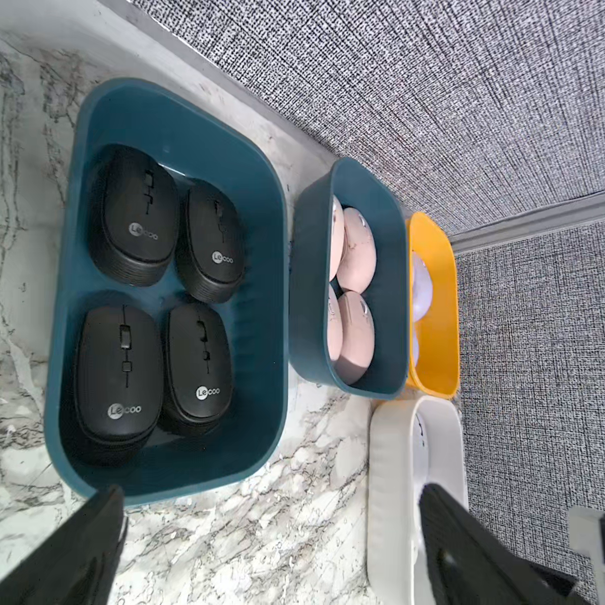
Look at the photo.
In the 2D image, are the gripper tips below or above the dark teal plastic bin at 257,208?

In the 2D image, the gripper tips are below the dark teal plastic bin at 257,208.

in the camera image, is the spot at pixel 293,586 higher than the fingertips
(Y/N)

N.

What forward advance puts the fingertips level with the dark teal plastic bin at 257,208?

Estimated 26.2 centimeters.

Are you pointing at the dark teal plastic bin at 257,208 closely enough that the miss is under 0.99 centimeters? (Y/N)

N.

